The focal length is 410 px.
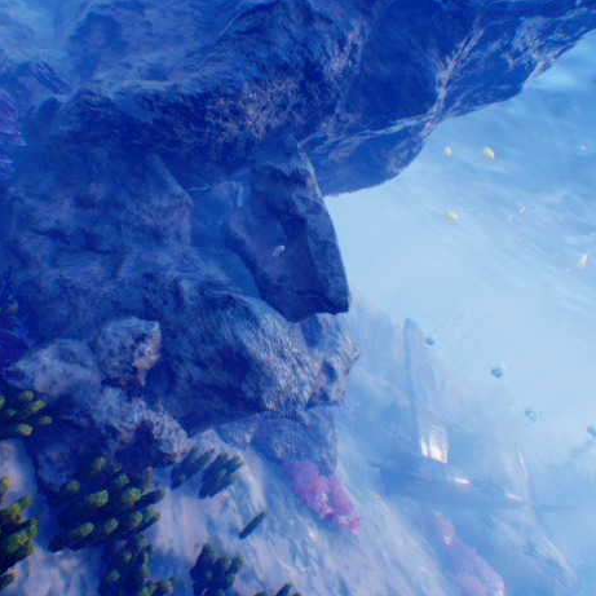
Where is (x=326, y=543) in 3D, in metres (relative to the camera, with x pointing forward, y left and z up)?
(8.41, -0.53, -4.69)

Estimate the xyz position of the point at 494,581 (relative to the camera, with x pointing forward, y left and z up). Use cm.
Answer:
(1290, -569, -814)

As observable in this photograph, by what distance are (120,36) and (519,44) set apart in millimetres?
7679

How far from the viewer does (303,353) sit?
283 inches

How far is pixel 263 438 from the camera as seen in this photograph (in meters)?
9.11

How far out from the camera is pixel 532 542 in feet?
50.5

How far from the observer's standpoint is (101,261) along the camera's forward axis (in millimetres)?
6539

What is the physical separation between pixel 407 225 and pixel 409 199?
15828 millimetres

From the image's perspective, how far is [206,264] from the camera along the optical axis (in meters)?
7.15

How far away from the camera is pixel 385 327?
68.6ft

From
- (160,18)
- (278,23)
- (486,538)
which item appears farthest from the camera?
(486,538)

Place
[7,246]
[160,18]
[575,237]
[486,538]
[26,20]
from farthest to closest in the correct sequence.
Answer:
[575,237] > [486,538] > [26,20] > [160,18] > [7,246]

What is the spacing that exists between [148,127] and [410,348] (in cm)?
1473

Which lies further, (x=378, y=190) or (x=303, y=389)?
(x=378, y=190)

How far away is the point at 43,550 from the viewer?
14.3 feet

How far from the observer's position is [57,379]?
4945 millimetres

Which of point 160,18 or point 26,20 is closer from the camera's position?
point 160,18

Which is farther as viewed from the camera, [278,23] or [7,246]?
[7,246]

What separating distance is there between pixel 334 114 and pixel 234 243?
9.81ft

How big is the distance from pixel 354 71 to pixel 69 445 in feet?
22.4

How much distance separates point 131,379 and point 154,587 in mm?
2417

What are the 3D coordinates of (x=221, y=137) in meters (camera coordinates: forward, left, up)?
(6.49, 1.24, 2.62)

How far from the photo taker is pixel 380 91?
7.34 meters
